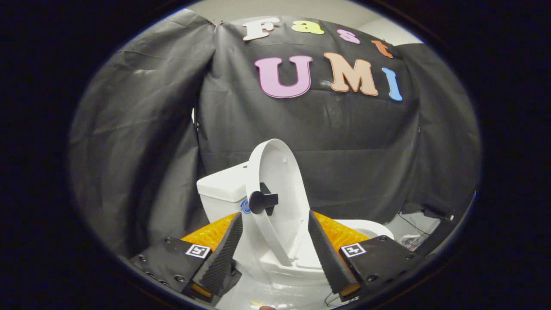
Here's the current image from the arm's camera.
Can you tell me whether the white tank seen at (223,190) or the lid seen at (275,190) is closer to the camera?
white tank
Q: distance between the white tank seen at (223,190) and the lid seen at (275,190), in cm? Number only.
18.4
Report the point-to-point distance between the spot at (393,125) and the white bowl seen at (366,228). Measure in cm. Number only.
74.8
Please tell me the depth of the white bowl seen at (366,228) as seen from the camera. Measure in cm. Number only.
43.1
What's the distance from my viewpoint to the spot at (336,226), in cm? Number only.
10.8
